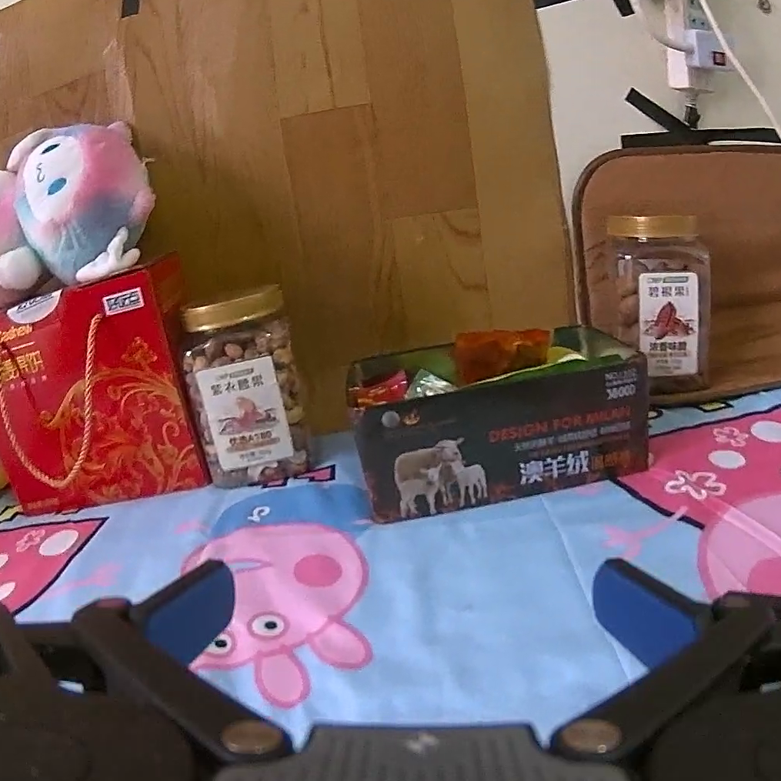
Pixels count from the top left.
How wide is the round nut jar at (247, 388), so I know how far to open the claw? Roughly is fine. Spell it out. nine centimetres
Guess how far the round nut jar at (247, 388) is from the lens. Roughly is fine. Spell it out. forty-two centimetres
Looking at this photo, what's the depth of the squarish jar at (659, 304)? Roughly is fine. Spell it out. forty-six centimetres
What depth does the camera see the cartoon-print cloth at? Roughly is fine. Spell it out. thirty-two centimetres
